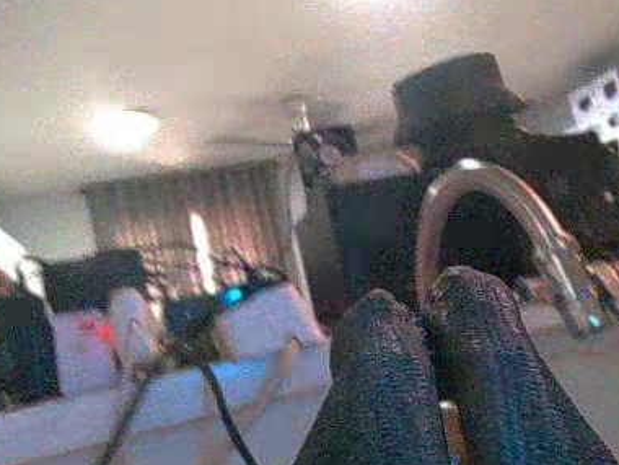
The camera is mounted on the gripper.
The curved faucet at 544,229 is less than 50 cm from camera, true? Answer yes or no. Yes.
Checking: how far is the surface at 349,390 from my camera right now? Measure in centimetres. About 7.2 cm.
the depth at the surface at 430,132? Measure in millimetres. About 681 mm.
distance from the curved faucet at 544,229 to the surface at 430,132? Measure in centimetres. About 36.3 cm.
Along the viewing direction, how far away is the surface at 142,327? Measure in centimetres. About 48.8 cm.
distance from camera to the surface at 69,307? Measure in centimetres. About 51.8 cm.
